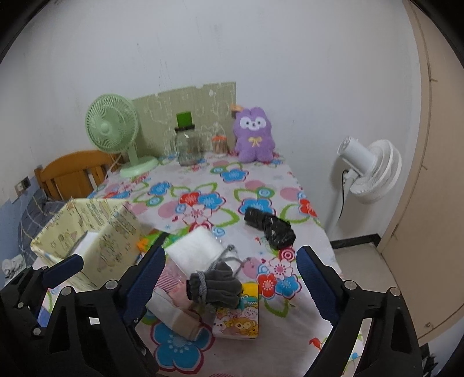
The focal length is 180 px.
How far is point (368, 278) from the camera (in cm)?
83.9
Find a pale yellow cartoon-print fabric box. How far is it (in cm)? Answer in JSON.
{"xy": [113, 251], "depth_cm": 21.8}
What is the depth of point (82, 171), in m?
0.747
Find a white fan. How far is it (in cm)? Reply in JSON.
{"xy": [373, 174], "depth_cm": 50.8}
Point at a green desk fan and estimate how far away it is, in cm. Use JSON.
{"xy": [112, 118], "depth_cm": 43.3}
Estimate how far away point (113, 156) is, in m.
0.700
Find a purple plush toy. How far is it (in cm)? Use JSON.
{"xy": [255, 144], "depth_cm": 57.0}
